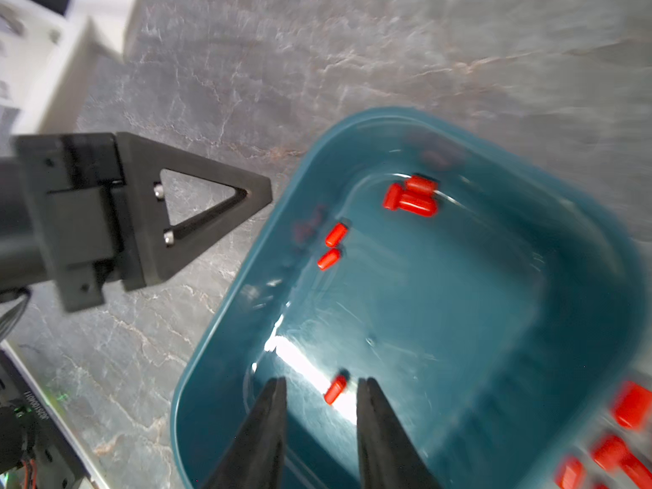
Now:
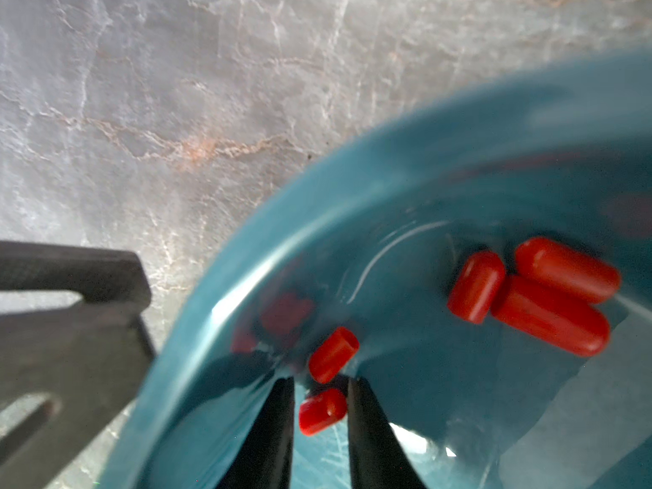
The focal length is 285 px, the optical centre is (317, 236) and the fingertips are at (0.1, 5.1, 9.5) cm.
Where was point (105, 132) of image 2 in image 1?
[231, 147]
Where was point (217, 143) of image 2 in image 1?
[286, 150]
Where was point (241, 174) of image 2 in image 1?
[296, 162]
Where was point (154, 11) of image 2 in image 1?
[263, 97]
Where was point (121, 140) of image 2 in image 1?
[239, 150]
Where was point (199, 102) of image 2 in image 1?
[279, 133]
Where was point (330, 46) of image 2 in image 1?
[337, 111]
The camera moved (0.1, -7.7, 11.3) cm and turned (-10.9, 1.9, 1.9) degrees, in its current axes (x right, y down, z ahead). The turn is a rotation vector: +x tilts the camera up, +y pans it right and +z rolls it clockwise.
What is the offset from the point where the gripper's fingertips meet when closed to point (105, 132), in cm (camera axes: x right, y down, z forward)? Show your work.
Match in image 1: (231, 147)
Lens distortion: small
Without the rotation = (231, 147) rotated by (10.9, -1.9, -1.9) degrees = (209, 85)
Disparity in x = 209 − 105 = 104 px
Pixels from centre = 209 − 317 = -108 px
Depth = (focal length × move right − pixels from centre × move ahead) ÷ disparity = (285 × 0.1 − (-108) × 11.3) ÷ 104 = (28.5 − (-1220.4)) ÷ 104 = 1248.9 ÷ 104 = 12.0 cm
Right of the camera ≈ -8.9 cm
Down from the camera ≈ -4.1 cm
Offset = (right, down, depth) − fingertips = (-8.9, -4.1, 12.0) − (0.1, 5.1, 9.5) = (-9.0, -9.2, 2.5) cm
Between the fingers? no
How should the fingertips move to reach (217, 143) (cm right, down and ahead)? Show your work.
Match in image 1: (286, 150)
Lens distortion: small, but non-square pixels can throw off triangulation
Depth by eye ≈ 10.2 cm
Right of the camera ≈ -3.6 cm
Down from the camera ≈ -3.1 cm
Offset = (right, down, depth) − fingertips = (-3.6, -3.1, 10.2) − (0.1, 5.1, 9.5) = (-3.7, -8.2, 0.7) cm
Between the fingers? no
